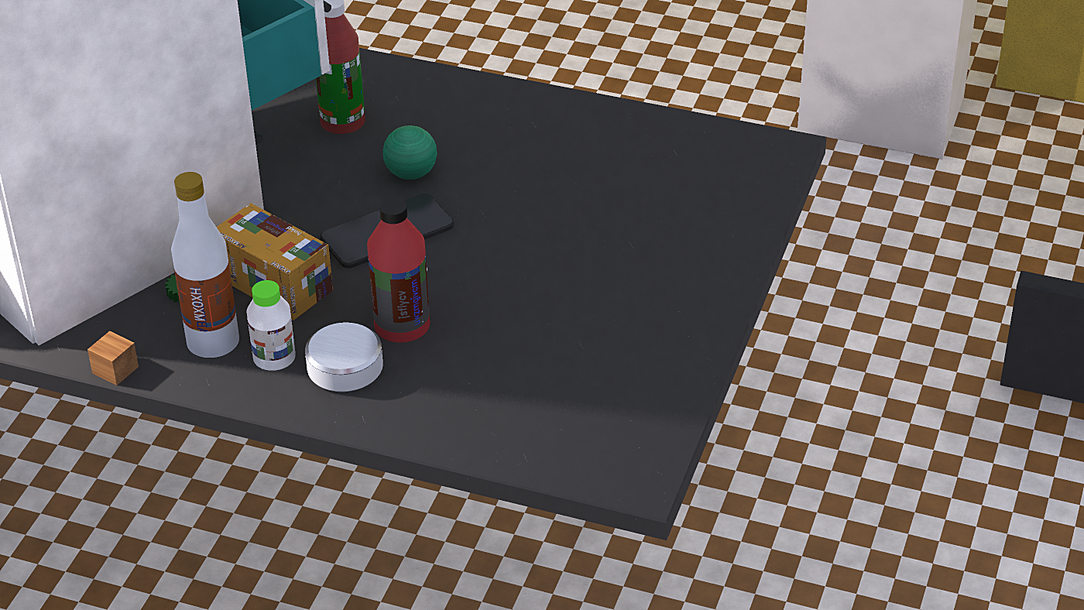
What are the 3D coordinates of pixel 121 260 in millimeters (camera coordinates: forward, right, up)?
(2526, -483, 51)

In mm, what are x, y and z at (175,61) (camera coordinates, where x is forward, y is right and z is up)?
(2431, -406, 269)

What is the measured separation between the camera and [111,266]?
2519 mm

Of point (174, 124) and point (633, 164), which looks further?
point (633, 164)

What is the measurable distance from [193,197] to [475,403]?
1.251ft

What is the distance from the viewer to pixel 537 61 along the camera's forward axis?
165.91 inches

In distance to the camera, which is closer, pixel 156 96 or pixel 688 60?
pixel 156 96

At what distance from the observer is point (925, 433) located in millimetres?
3440

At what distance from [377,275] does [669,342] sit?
339 millimetres

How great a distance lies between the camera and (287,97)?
285.5 centimetres

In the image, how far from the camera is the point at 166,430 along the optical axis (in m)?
3.47

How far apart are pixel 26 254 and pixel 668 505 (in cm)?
75.9

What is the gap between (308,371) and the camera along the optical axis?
2.45 metres

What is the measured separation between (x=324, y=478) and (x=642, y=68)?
3.940 ft

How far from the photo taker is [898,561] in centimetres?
324.1

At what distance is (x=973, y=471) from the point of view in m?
3.38

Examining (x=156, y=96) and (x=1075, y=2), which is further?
(x=1075, y=2)
